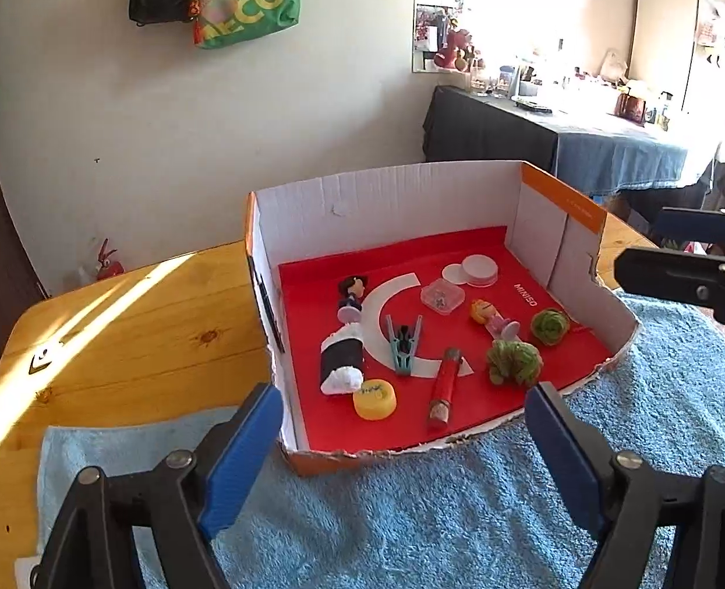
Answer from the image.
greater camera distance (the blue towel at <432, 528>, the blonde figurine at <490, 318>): The blonde figurine.
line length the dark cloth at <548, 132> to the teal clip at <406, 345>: 0.758m.
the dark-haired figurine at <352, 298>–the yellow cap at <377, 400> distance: 0.105m.
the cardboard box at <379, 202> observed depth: 0.332m.
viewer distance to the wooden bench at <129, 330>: 0.333m.
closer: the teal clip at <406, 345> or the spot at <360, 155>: The teal clip at <406, 345>.
